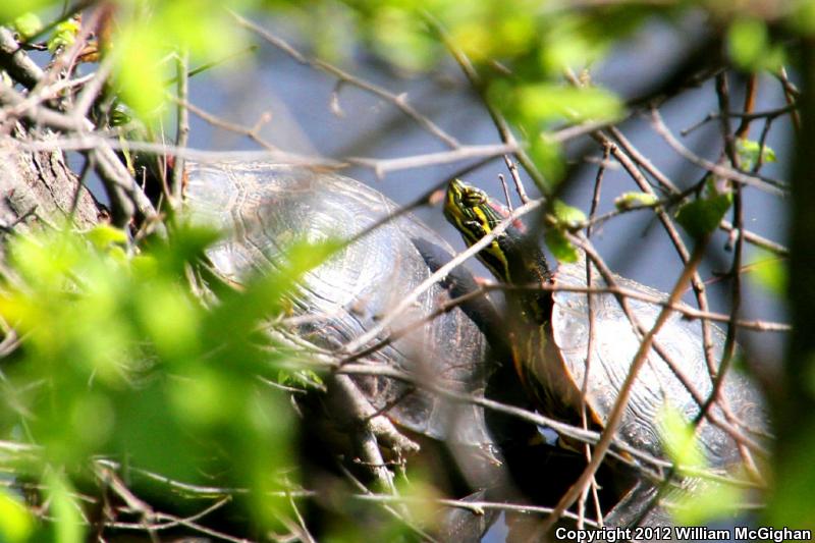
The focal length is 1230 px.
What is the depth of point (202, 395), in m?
0.347
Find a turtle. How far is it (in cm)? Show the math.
Position in the image: (612, 350)
Edges: (444, 207), (735, 467)
Apparent span = √((735 - 444)² + (467 - 207)²) = 390 px
Real span ≈ 23.0 cm
Depth = focal length · real span / apparent span = 1230 · 23.0 / 390 = 72.5 cm
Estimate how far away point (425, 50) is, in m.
0.377
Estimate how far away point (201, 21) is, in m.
0.342
